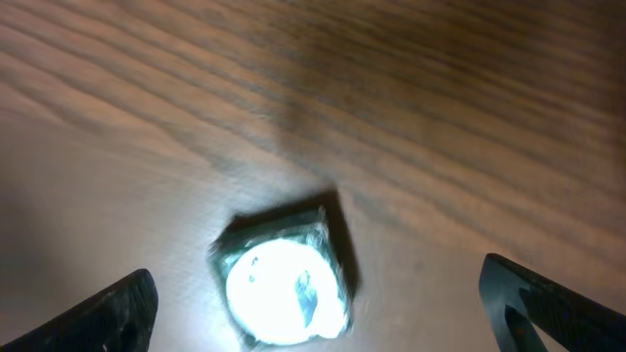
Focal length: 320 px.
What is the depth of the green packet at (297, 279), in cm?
16.3
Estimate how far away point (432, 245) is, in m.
0.174
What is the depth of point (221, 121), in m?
0.167
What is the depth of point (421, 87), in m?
0.158
